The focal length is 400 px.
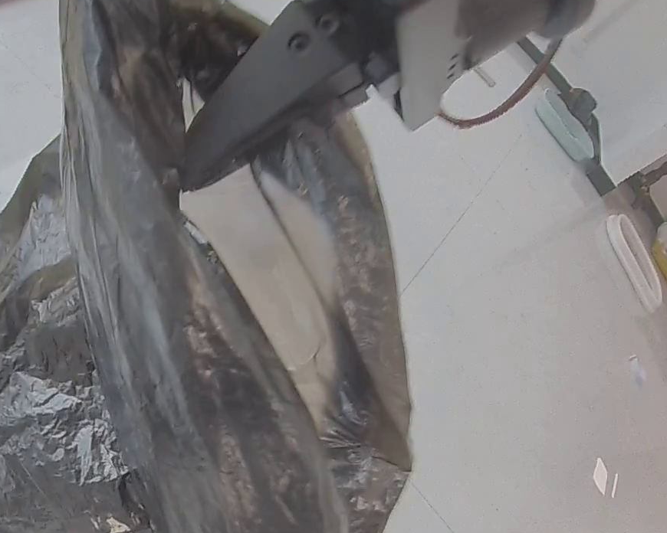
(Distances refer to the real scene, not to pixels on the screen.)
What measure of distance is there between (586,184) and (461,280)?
1517 millimetres

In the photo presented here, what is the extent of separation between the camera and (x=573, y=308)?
3.647ft

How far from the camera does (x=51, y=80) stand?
20.76 inches

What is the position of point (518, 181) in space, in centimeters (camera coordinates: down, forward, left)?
(-28.2, 128.4, -59.4)

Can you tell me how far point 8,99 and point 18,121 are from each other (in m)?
0.05

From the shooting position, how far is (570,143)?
1918 mm

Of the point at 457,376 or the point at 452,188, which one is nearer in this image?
the point at 457,376

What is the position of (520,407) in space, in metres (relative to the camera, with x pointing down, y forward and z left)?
(0.264, 0.757, -0.388)

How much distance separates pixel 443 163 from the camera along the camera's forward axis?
1.02 m

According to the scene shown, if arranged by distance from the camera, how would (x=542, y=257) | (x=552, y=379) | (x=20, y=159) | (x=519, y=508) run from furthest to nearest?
1. (x=542, y=257)
2. (x=552, y=379)
3. (x=519, y=508)
4. (x=20, y=159)

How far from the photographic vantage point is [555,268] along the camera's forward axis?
114.8 cm

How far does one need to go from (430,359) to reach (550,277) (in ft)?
2.06

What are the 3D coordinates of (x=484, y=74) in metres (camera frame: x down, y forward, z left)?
(-0.835, 1.703, -0.666)

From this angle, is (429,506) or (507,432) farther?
(507,432)

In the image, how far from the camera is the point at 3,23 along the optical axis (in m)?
0.53

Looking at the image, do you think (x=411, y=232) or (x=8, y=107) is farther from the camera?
(x=411, y=232)

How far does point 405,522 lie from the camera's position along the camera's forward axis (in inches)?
19.58

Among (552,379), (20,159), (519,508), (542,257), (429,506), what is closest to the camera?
(20,159)

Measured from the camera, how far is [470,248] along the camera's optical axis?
2.960 ft

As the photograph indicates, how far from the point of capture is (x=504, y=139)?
1406 mm

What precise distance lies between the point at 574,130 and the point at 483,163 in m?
1.34

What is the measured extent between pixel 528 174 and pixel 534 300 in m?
0.59

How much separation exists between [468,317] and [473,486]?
1.041 ft
